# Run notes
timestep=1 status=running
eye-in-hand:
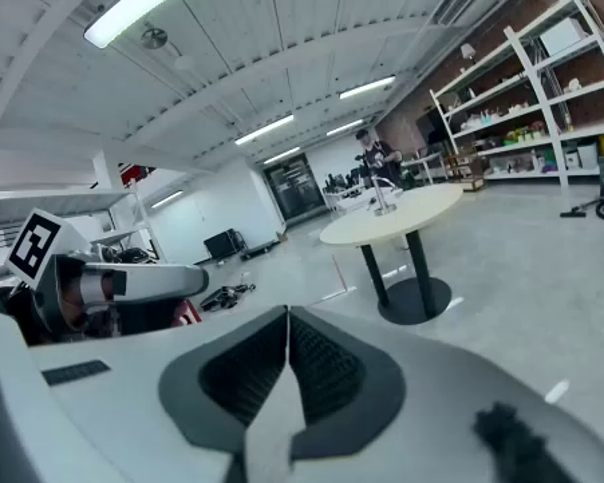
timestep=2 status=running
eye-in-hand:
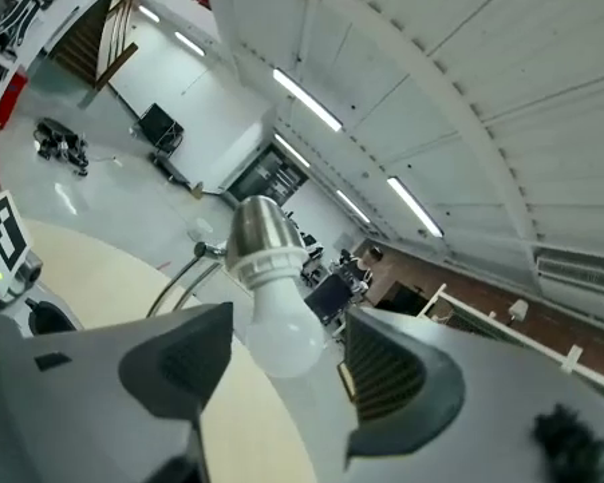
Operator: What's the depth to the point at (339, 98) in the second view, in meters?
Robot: I'd say 2.42 m.
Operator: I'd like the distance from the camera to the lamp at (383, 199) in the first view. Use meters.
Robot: Close to 1.27 m.
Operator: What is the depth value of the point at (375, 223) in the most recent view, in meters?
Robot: 5.27 m, roughly.
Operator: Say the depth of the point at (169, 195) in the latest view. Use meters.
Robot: I'd say 3.14 m.
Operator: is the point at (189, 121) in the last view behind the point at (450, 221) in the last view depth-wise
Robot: Yes
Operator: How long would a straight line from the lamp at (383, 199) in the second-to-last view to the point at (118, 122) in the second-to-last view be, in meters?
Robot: roughly 3.21 m
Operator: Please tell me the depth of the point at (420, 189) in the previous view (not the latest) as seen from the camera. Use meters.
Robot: About 1.49 m.
